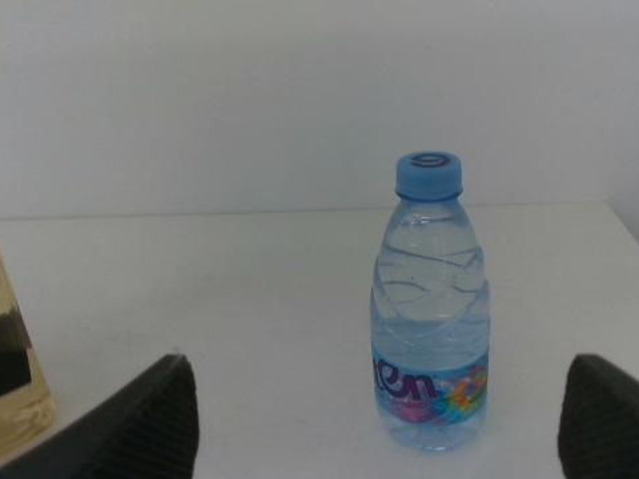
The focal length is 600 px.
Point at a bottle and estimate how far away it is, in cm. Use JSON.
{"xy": [431, 286], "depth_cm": 29.7}
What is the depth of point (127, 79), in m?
0.591
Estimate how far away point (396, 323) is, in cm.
30.6
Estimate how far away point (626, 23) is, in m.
0.538
